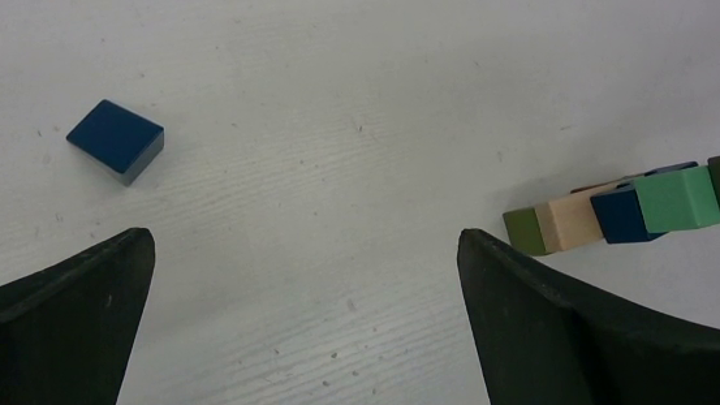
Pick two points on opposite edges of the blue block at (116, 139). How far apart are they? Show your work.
Real size ~ 2.8 cm
Endpoints: (100, 161), (135, 115)
Size in pixels = sqrt((135 - 100)**2 + (161 - 115)**2) = 58 px
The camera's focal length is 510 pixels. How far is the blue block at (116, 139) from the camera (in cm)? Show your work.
Distance from the camera = focal length * real size / size in pixels = 510 * 2.8 / 58 = 24.6 cm
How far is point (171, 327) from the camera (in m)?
0.26
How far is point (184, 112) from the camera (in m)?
0.28
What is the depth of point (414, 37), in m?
0.34
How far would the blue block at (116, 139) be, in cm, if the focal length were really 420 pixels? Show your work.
Distance from the camera = focal length * real size / size in pixels = 420 * 2.8 / 58 = 20.3 cm
